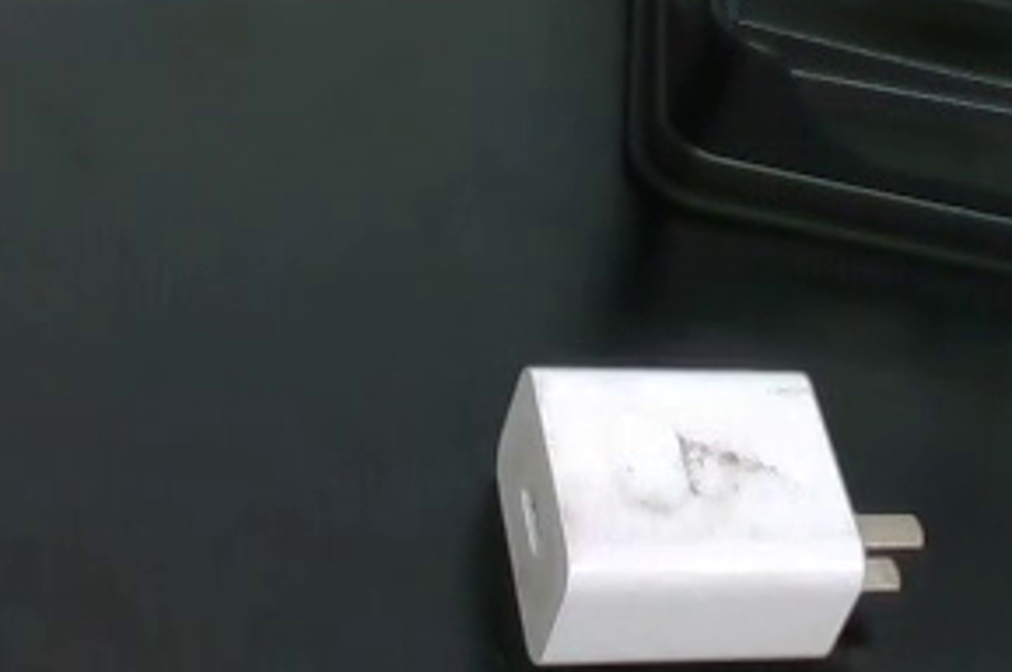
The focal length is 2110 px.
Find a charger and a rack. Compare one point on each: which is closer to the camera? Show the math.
Charger: at (684, 526), depth: about 35.2 cm
Rack: at (880, 54), depth: about 46.5 cm
Compare the depths: 35.2 < 46.5
Closer to the camera: charger
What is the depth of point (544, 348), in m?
0.42
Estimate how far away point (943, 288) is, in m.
0.46
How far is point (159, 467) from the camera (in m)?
0.37
